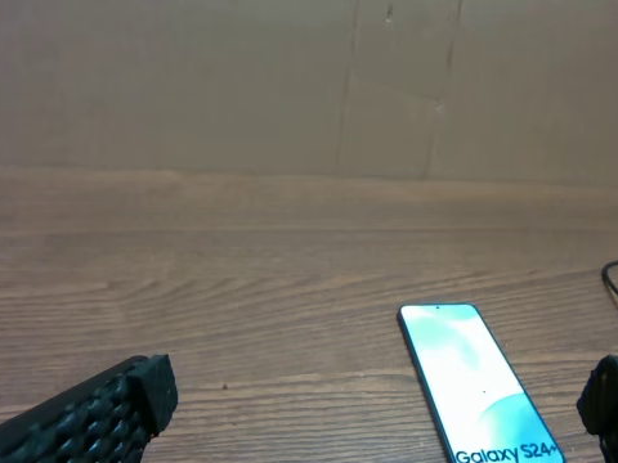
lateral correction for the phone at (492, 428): Right
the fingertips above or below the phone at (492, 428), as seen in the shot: Above
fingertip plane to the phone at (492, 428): 4.7 in
